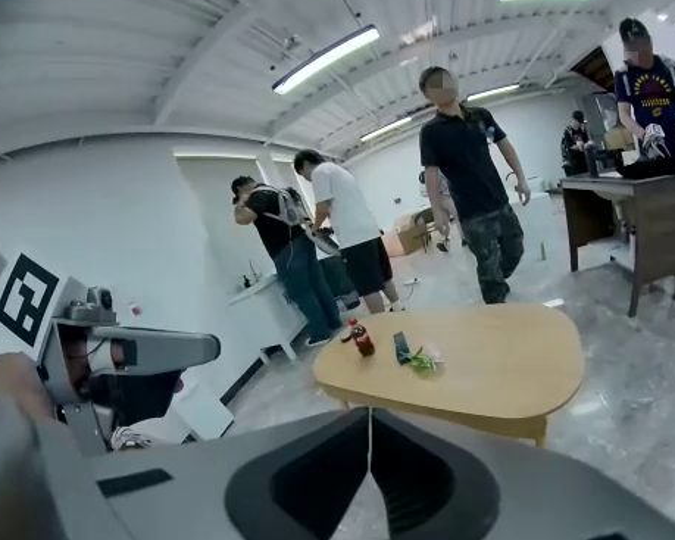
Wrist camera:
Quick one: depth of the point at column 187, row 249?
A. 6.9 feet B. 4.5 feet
A
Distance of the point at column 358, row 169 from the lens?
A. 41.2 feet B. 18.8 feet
B
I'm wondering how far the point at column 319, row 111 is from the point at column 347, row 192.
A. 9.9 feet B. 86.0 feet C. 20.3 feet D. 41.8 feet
A
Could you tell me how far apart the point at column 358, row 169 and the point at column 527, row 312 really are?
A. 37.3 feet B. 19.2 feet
B
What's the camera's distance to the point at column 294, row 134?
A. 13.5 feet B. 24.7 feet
A
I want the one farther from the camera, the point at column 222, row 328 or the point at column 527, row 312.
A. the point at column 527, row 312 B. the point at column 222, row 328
B
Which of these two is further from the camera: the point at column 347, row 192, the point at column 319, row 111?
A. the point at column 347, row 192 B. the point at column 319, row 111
B
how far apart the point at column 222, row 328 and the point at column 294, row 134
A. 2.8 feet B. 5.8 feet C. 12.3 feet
C
